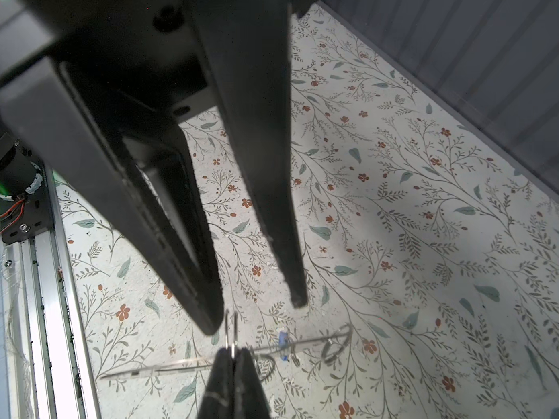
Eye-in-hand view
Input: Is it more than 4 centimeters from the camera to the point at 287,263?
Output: Yes
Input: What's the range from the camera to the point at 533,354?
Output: 38.5 centimeters
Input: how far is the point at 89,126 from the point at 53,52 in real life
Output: 1.7 centimeters
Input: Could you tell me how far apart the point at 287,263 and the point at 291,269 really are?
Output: 0.2 centimeters
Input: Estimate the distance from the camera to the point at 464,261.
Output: 43.2 centimeters
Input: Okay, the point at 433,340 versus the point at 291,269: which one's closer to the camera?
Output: The point at 291,269
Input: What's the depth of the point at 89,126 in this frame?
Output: 5.7 centimeters
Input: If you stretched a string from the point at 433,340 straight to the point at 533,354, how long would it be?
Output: 11.5 centimeters
